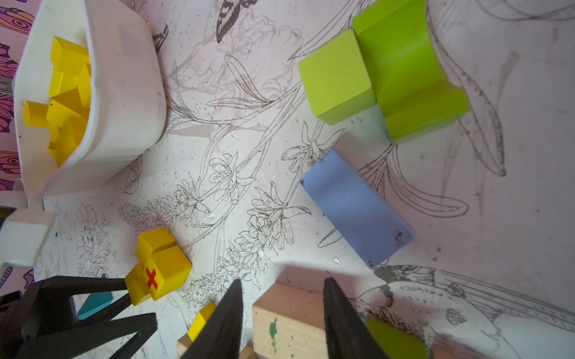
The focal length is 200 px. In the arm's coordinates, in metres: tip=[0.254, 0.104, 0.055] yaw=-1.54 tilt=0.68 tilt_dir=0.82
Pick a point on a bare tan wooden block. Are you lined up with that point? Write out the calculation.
Bare tan wooden block: at (288, 309)
Going straight down, the gripper lands at: (319, 255)
Error right in the image ≈ -0.012 m
Error up in the image ≈ -0.026 m
Image right, in the arm's axes = (cos(yaw), sin(yaw)) = (cos(-1.54), sin(-1.54)) = (0.031, -1.000)
Image up, in the arm's axes = (-sin(yaw), cos(yaw)) = (1.000, 0.031)
Move = error right × image right + error up × image up = -0.012 × (0.031, -1.000) + (-0.026) × (1.000, 0.031) = (-0.026, 0.011) m
Target = tip + move = (0.254, 0.104) + (-0.026, 0.011) = (0.228, 0.115) m
Distance to move = √((-0.026)² + 0.011²) = 0.028 m
Lined up (within 0.02 m)? 0.028 ≥ 0.02, so no
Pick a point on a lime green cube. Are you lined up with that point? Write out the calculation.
Lime green cube: at (336, 81)
Going straight down, the gripper lands at: (319, 255)
Error right in the image ≈ 0.020 m
Error up in the image ≈ 0.093 m
Image right, in the arm's axes = (cos(yaw), sin(yaw)) = (cos(-1.54), sin(-1.54)) = (0.031, -1.000)
Image up, in the arm's axes = (-sin(yaw), cos(yaw)) = (1.000, 0.031)
Move = error right × image right + error up × image up = 0.020 × (0.031, -1.000) + 0.093 × (1.000, 0.031) = (0.094, -0.017) m
Target = tip + move = (0.254, 0.104) + (0.094, -0.017) = (0.348, 0.087) m
Distance to move = √(0.094² + (-0.017)²) = 0.096 m
Lined up (within 0.02 m)? 0.096 ≥ 0.02, so no
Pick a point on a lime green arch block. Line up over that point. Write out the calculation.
Lime green arch block: at (422, 102)
Going straight down, the gripper lands at: (319, 255)
Error right in the image ≈ 0.054 m
Error up in the image ≈ 0.079 m
Image right, in the arm's axes = (cos(yaw), sin(yaw)) = (cos(-1.54), sin(-1.54)) = (0.031, -1.000)
Image up, in the arm's axes = (-sin(yaw), cos(yaw)) = (1.000, 0.031)
Move = error right × image right + error up × image up = 0.054 × (0.031, -1.000) + 0.079 × (1.000, 0.031) = (0.081, -0.052) m
Target = tip + move = (0.254, 0.104) + (0.081, -0.052) = (0.335, 0.052) m
Distance to move = √(0.081² + (-0.052)²) = 0.096 m
Lined up before the move (within 0.02 m)? 0.096 ≥ 0.02, so no
